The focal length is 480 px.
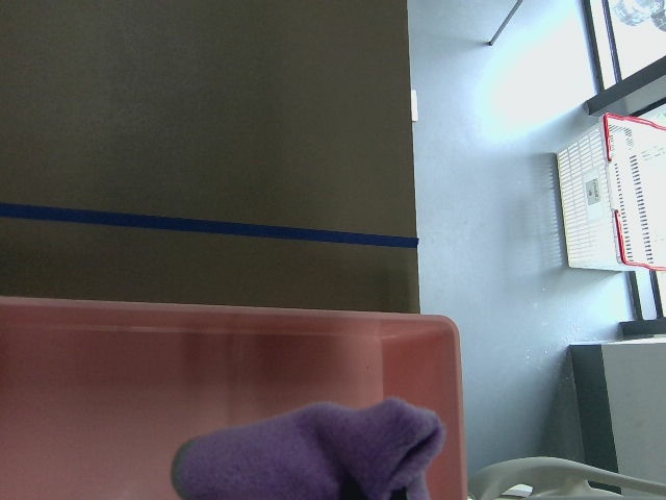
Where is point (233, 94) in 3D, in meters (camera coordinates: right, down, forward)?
(-0.088, -0.135, 0.423)

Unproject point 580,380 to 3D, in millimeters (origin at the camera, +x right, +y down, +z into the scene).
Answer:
(812, 437, 1587)

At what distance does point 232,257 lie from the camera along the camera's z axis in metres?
0.39

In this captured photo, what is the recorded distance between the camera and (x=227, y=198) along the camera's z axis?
1.321ft

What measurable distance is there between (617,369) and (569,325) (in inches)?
9.17

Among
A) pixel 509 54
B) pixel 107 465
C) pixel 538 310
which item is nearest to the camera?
pixel 107 465

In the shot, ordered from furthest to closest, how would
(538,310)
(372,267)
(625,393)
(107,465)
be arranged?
(538,310), (625,393), (372,267), (107,465)

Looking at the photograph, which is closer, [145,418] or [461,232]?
[145,418]

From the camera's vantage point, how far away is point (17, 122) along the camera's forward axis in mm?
357

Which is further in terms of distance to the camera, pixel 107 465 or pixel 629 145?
pixel 629 145

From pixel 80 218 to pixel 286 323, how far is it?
6.87 inches

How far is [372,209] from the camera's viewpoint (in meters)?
0.45

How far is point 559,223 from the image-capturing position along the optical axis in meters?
1.75

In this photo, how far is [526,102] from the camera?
1.81 m

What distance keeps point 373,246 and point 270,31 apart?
221mm

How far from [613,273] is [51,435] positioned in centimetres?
191.2

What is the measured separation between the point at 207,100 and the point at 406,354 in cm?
27.2

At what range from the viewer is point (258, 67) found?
0.44 meters

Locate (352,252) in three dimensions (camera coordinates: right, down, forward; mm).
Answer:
(16, 4, 433)

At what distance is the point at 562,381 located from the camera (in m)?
1.61

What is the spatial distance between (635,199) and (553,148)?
0.35 m

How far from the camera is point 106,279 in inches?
14.08
